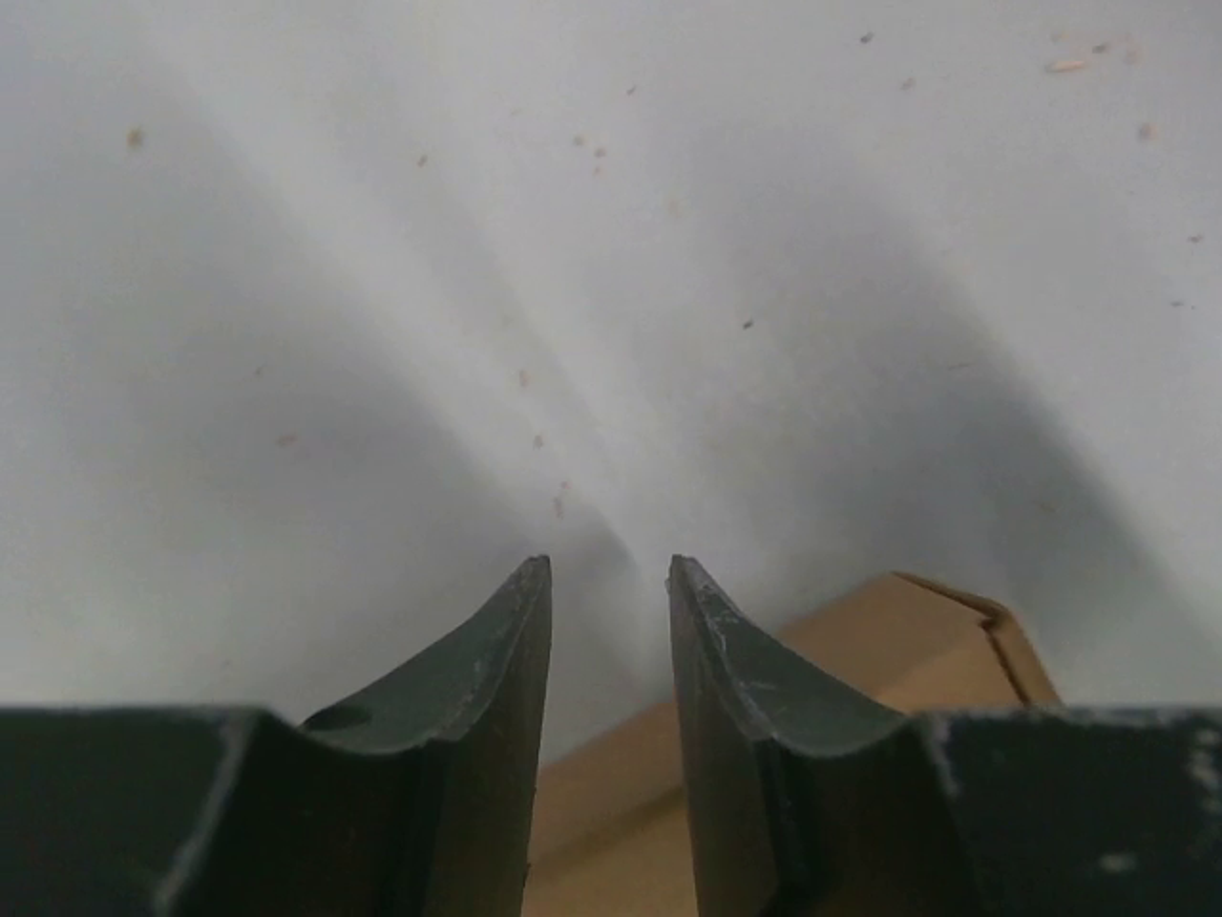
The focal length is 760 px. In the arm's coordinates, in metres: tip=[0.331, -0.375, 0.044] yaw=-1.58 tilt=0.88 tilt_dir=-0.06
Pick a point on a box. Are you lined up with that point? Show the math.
Box: at (919, 644)
Spot straight below the gripper: (590, 548)
Offset right in the image: about 0.054 m
Offset up in the image: about -0.012 m
Image right, in the arm's axes = (cos(yaw), sin(yaw)) = (cos(-1.58), sin(-1.58)) = (-0.009, -1.000)
Image up, in the arm's axes = (-sin(yaw), cos(yaw)) = (1.000, -0.009)
Move = offset right * image right + offset up * image up = 0.054 * (-0.009, -1.000) + (-0.012) * (1.000, -0.009) = (-0.012, -0.054) m
New position = tip + move = (0.331, -0.375) + (-0.012, -0.054) = (0.319, -0.429) m
Length of the move = sqrt((-0.012)^2 + (-0.054)^2) = 0.055 m
Lined up (within 0.02 m)? 0.055 >= 0.02, so no
